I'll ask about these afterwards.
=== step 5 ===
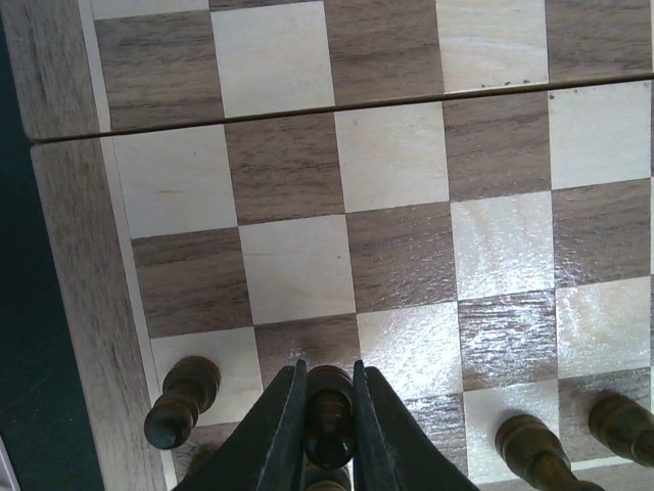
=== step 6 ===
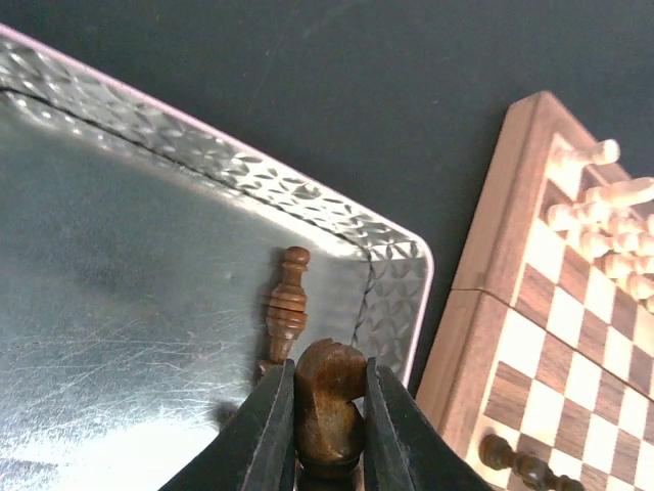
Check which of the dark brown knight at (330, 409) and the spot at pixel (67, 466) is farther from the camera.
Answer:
Farther: the spot at pixel (67, 466)
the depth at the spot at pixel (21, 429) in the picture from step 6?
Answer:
Around 133 mm.
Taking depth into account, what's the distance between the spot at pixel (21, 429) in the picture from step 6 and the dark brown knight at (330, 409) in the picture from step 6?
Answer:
Roughly 119 mm.
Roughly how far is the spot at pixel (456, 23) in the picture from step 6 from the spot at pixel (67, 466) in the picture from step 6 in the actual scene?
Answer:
Best guess: 306 mm.
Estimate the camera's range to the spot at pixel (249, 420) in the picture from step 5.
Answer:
The camera is 64 mm from the spot at pixel (249, 420) in the picture from step 5.
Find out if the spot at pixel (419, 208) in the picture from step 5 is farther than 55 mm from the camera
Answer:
yes
